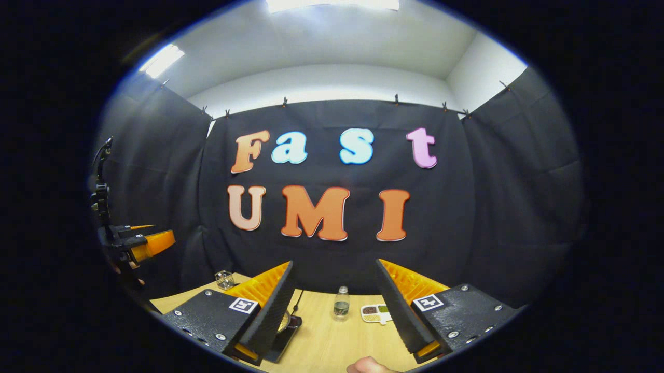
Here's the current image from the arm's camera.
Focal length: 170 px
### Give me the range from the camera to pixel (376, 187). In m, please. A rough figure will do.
The depth is 0.79 meters.

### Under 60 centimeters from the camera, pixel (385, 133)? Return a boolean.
false

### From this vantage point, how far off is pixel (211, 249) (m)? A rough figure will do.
Around 0.87 meters.

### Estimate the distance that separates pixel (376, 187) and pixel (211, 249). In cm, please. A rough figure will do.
Just about 118 centimeters.

